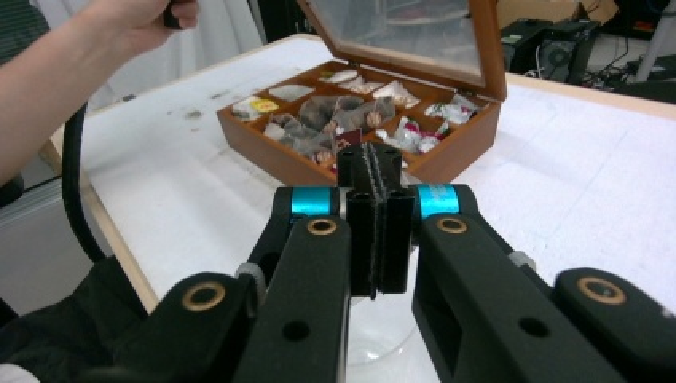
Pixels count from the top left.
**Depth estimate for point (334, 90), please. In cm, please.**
Point (334, 90) sits about 43.1 centimeters away.

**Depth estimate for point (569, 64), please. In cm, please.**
Point (569, 64) sits about 153.5 centimeters away.

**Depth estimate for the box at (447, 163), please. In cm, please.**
The box at (447, 163) sits about 32.3 centimeters away.

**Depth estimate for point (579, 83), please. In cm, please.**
Point (579, 83) sits about 176.0 centimeters away.

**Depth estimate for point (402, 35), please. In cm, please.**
Point (402, 35) sits about 36.1 centimeters away.

